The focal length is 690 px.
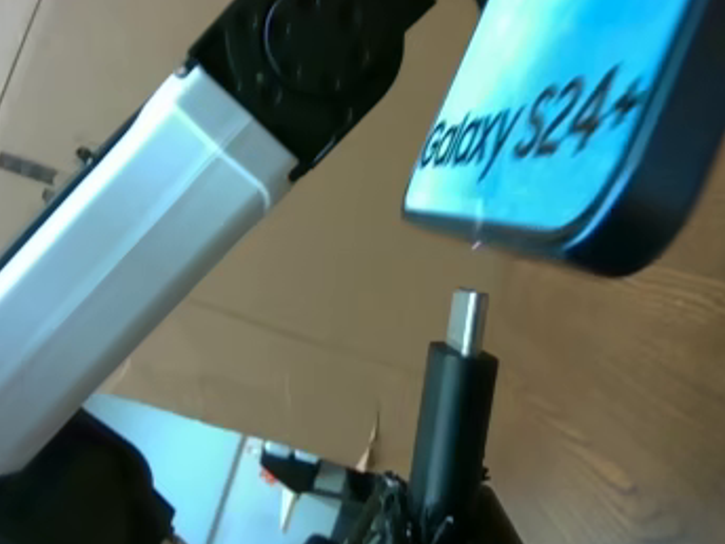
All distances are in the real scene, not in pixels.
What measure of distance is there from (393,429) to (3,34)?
0.682m

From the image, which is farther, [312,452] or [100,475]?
[312,452]

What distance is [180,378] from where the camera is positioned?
3.023ft

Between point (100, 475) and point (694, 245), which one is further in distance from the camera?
point (694, 245)

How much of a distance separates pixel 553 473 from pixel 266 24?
52.1cm

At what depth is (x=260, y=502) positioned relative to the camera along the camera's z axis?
403.3cm

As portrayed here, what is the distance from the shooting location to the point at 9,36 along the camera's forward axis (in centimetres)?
84.2

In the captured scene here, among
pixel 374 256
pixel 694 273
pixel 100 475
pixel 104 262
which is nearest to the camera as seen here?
pixel 104 262

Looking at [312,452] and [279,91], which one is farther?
[312,452]

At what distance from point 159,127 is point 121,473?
0.171 m

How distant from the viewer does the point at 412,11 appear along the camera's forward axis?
234mm

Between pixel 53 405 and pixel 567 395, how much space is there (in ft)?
1.599

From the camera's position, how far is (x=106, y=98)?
2.796 feet

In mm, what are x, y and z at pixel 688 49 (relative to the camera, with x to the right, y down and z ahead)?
(26, -18, 52)

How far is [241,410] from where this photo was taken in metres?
0.936

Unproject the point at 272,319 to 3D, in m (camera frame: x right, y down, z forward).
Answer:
(-0.113, 0.062, 0.918)

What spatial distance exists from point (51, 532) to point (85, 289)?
0.102m

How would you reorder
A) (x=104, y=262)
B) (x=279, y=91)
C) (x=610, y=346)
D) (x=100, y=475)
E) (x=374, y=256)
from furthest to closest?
1. (x=374, y=256)
2. (x=610, y=346)
3. (x=100, y=475)
4. (x=104, y=262)
5. (x=279, y=91)

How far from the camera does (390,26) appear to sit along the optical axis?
0.770 feet

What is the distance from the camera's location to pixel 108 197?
26.3 cm

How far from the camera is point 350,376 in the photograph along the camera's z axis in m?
0.943

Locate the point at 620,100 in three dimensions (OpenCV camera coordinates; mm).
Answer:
(23, -15, 57)

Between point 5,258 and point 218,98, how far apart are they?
4.38 inches
